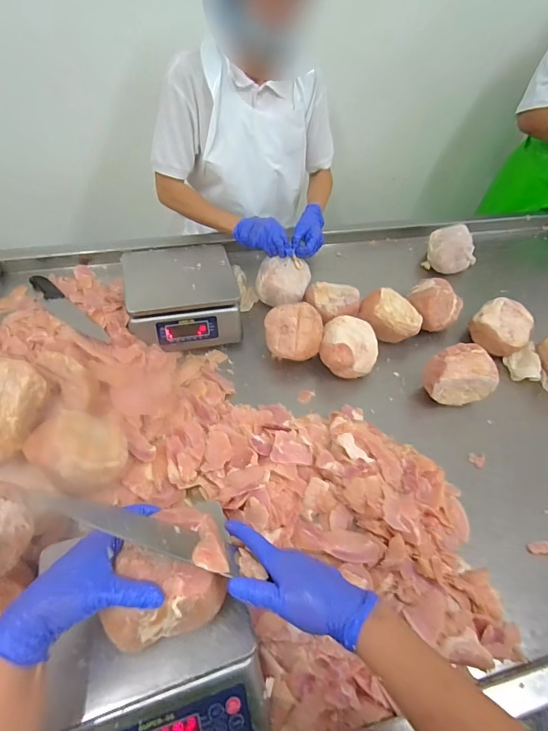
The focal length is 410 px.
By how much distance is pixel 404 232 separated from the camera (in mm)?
1251

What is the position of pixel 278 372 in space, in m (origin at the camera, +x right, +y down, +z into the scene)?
(0.010, 0.014, 0.856)

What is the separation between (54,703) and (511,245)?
147.5cm

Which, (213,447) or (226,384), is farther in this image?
(226,384)

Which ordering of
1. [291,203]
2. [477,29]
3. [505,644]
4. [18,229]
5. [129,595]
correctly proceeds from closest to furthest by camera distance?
[129,595] < [505,644] < [291,203] < [477,29] < [18,229]

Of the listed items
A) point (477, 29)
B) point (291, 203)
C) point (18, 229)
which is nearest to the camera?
point (291, 203)

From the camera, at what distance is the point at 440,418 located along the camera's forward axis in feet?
2.748

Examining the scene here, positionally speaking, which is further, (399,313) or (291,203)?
(291,203)

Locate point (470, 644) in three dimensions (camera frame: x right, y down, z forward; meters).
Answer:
(0.258, 0.366, 0.541)

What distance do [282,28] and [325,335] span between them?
62.0cm

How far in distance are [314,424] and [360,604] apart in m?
0.386

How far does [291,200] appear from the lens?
3.518 feet

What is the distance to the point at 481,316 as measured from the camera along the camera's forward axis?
93.2 cm

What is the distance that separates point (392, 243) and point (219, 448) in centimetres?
83.4

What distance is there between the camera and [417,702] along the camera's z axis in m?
0.350

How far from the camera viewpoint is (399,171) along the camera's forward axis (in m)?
1.633

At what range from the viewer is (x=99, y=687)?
16.42 inches

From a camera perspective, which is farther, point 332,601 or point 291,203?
point 291,203

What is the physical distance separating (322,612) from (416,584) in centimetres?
26.1

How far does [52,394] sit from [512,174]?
63.29 inches

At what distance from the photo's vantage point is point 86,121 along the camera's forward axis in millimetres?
1606

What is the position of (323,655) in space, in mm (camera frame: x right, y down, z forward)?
(64, 373, 530)

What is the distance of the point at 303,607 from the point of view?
0.400 metres
